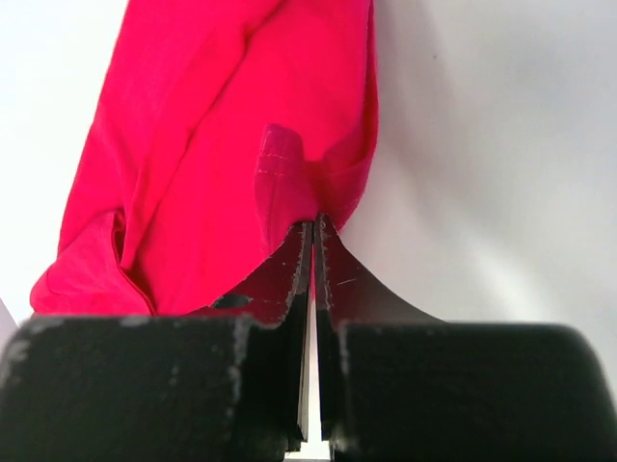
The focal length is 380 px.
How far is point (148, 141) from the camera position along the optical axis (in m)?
0.313

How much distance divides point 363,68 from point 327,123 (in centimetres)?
3.7

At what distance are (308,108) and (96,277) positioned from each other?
1.081 ft

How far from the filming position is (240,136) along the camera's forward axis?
0.894 ft

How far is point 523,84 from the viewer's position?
17.0cm

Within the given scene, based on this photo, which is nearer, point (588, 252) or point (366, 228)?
point (588, 252)

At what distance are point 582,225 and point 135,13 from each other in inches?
12.71

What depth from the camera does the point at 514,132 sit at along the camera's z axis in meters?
0.176

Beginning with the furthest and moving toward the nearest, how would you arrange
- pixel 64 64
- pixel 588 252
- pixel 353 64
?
1. pixel 64 64
2. pixel 353 64
3. pixel 588 252

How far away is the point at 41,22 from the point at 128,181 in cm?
20.0

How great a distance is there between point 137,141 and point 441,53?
0.255 metres

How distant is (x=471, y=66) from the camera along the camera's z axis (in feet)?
0.589

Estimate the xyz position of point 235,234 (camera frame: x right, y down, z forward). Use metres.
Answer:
(-0.062, 0.001, 0.304)

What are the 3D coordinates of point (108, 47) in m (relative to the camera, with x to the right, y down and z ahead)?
(-0.178, -0.162, 0.325)

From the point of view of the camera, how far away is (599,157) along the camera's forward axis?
0.161 meters

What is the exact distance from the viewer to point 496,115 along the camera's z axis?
178 millimetres

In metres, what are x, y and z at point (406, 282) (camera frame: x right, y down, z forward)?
(0.055, 0.029, 0.222)

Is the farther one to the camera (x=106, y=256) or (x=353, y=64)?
(x=106, y=256)

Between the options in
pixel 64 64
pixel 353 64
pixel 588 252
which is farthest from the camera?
pixel 64 64

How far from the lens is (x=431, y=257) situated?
211 millimetres

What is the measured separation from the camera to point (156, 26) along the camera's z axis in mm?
270

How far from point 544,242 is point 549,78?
0.244 feet

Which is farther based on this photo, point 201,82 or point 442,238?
point 201,82
